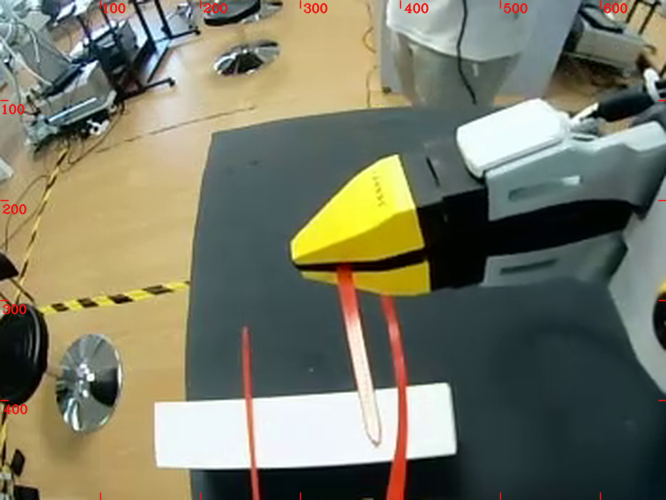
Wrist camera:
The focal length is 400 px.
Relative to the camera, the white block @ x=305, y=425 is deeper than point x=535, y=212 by 7.8 inches.
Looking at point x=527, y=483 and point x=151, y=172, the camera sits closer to point x=527, y=483.
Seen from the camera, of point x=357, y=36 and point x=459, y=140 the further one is point x=357, y=36.
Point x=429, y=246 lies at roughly 5.1 inches from the camera.
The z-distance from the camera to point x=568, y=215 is 4.7 inches.
